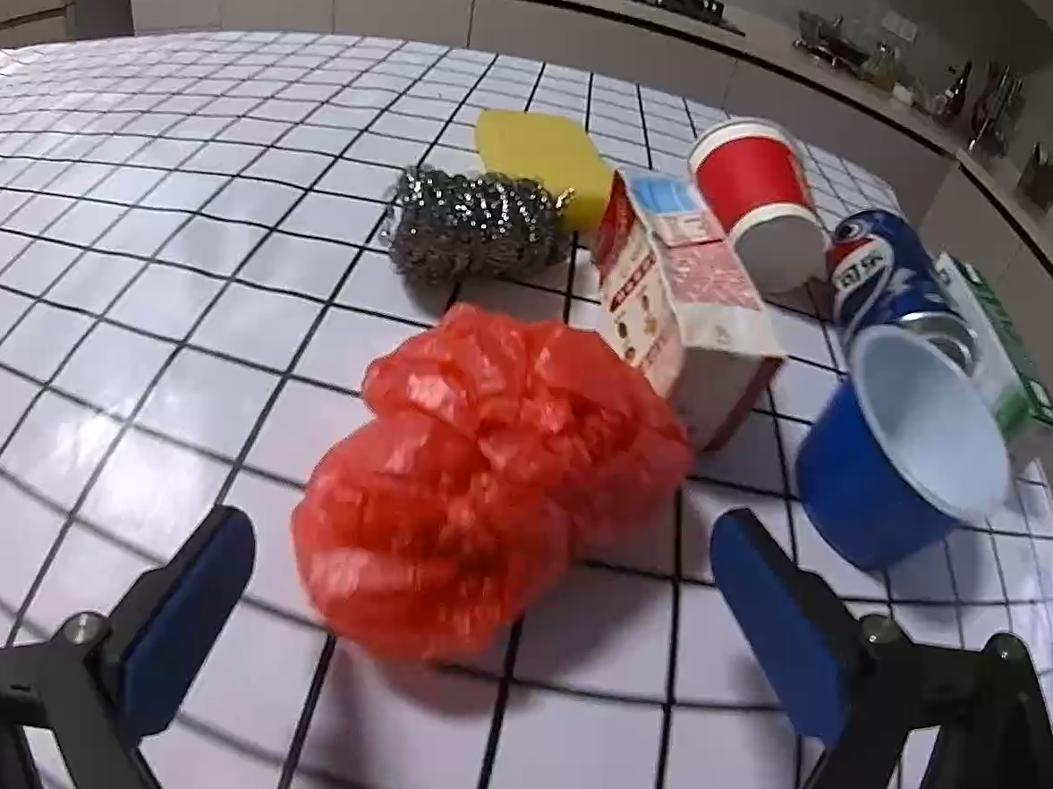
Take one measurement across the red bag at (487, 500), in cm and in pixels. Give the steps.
Actual span ≈ 7.1 cm
Opposite edges: (377, 359), (553, 583)
Span in pixels = √((553 - 377)² + (583 - 359)²) = 285 px
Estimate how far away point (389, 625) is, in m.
0.106
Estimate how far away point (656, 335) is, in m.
0.165
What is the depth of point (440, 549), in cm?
11.2
